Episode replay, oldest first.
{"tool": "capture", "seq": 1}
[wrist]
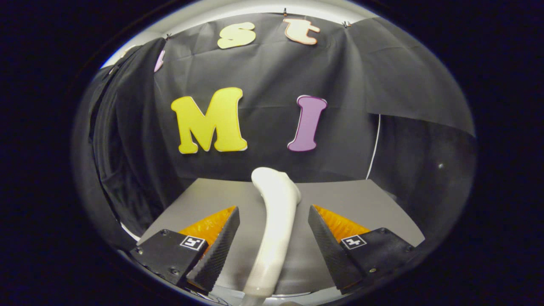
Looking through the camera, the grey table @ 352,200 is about 28.2 centimeters away.
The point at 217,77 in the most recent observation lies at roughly 45.7 centimeters from the camera.
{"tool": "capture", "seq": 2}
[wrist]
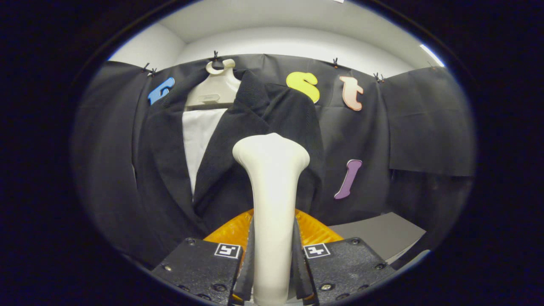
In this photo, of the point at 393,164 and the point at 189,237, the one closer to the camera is the point at 189,237.
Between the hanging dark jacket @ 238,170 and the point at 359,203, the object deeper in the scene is the point at 359,203.
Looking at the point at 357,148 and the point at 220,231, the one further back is the point at 357,148.
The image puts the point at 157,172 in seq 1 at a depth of 19.6 centimeters.
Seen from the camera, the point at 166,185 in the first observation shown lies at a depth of 22.2 centimeters.
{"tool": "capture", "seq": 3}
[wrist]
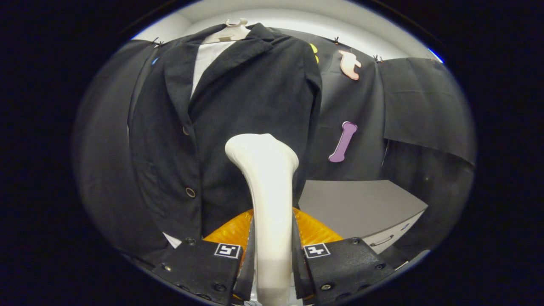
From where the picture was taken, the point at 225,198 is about 22.4 centimeters away.
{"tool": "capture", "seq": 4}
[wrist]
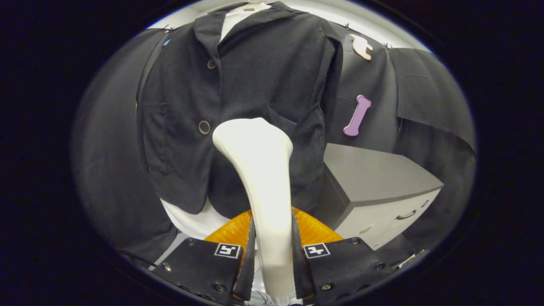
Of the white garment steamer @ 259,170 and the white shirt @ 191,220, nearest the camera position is the white garment steamer.
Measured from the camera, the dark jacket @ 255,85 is 17.8 centimeters away.
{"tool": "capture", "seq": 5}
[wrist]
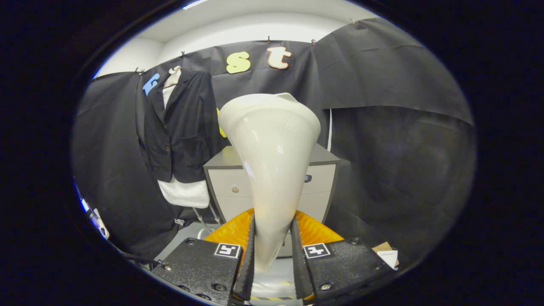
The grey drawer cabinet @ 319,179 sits 53.4 centimeters from the camera.
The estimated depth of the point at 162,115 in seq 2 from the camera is 17.7 centimeters.
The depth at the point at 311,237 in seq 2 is 8.5 centimeters.
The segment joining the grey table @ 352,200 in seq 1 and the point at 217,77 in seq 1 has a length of 68.9 centimeters.
